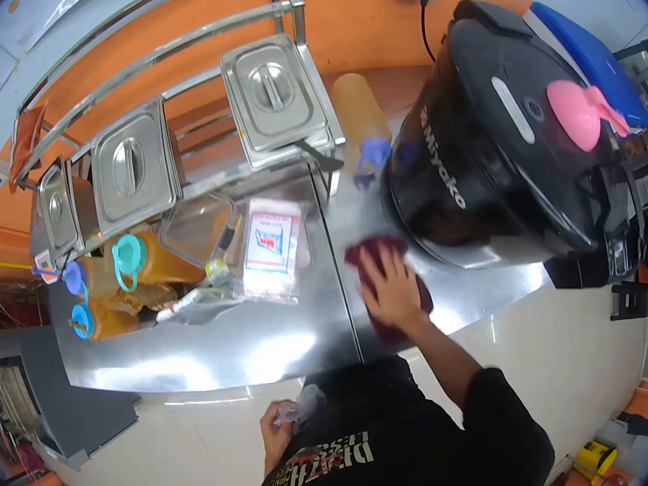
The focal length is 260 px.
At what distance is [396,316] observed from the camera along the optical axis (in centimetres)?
48.1

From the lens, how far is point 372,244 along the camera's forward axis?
49.9cm

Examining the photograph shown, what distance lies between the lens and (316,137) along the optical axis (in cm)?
31.1

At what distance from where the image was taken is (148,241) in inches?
13.02

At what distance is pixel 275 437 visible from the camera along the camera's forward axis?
0.371 meters

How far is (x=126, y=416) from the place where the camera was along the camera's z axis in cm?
103.5

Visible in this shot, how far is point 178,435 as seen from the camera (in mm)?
1199

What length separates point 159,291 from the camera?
0.394 meters

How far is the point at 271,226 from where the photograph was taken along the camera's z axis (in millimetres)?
374

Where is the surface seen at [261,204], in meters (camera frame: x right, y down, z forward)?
(-0.094, -0.058, 0.387)

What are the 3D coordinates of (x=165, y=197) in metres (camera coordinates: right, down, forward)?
(-0.210, -0.060, 0.295)
